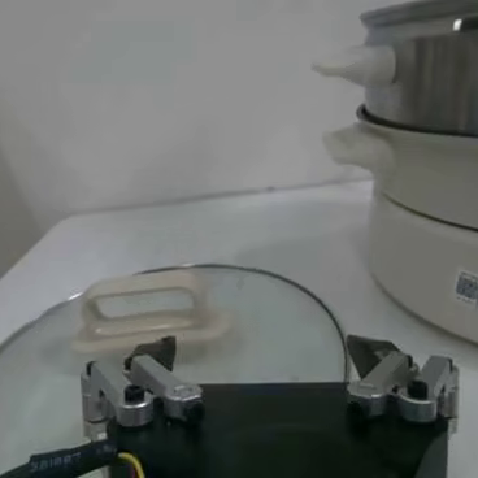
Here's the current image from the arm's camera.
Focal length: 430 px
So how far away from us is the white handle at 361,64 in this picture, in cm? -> 27.7 cm
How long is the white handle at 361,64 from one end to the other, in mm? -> 56 mm
